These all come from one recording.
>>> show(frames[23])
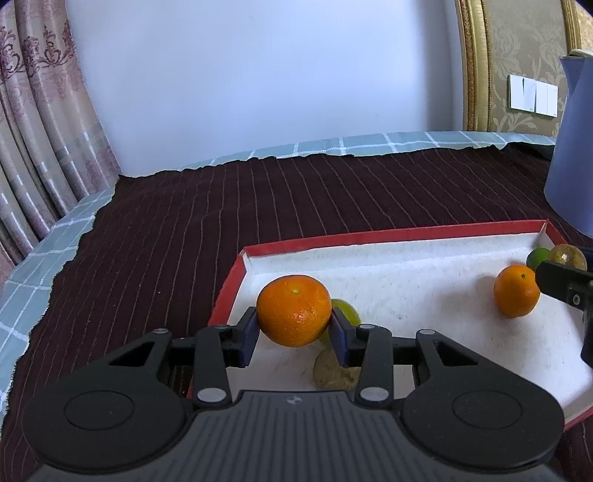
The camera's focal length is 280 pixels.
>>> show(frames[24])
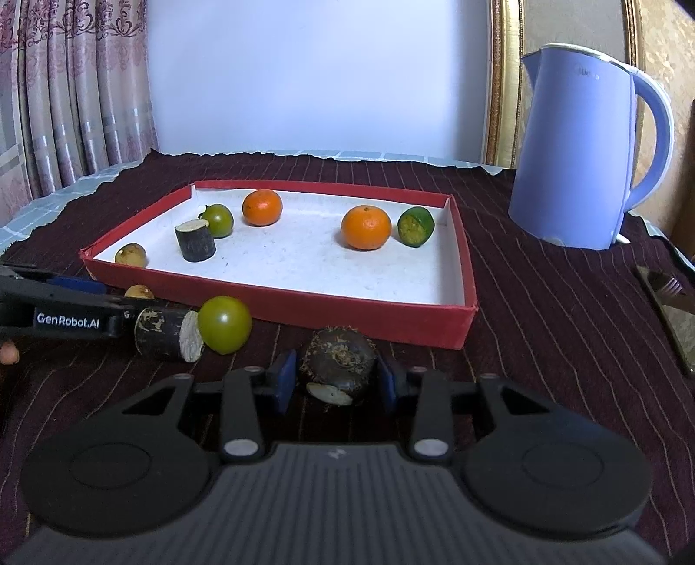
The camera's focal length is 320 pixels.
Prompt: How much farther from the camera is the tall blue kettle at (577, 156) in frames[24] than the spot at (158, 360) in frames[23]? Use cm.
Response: 17.9

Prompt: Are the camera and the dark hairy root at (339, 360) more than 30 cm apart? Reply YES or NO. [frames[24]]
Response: NO

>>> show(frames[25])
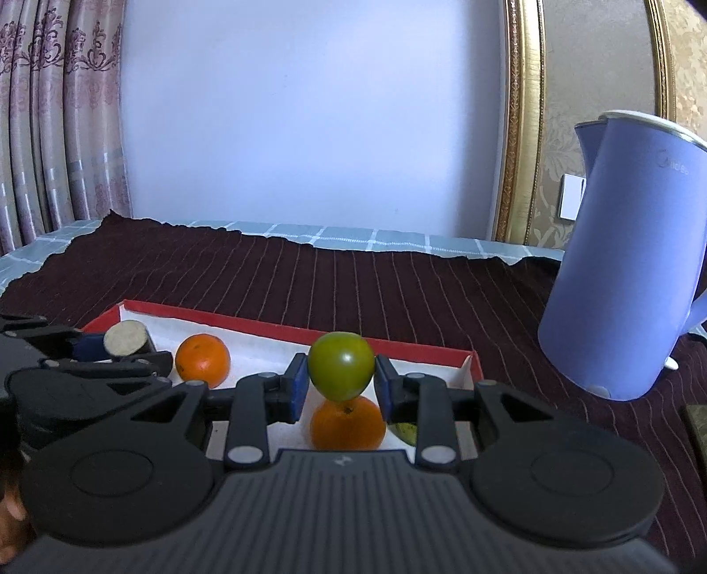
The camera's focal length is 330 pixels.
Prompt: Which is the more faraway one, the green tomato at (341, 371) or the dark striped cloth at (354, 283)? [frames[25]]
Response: dark striped cloth

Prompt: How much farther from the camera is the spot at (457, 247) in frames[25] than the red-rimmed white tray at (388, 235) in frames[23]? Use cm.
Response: 28.1

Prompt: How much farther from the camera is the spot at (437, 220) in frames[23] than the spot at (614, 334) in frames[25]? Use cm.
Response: 8.8

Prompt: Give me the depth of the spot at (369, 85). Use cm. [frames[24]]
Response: 77.0

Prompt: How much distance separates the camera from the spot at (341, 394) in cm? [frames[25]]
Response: 12.8

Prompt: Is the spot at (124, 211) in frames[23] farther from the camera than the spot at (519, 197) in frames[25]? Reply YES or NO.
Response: NO

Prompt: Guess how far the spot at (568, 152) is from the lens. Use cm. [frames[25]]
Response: 49.2

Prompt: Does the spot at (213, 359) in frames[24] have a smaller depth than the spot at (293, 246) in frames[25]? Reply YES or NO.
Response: YES

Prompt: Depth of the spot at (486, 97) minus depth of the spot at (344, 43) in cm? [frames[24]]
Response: -9.7

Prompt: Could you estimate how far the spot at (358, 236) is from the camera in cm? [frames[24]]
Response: 26.9

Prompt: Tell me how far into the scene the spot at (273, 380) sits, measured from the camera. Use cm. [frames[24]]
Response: 9.6

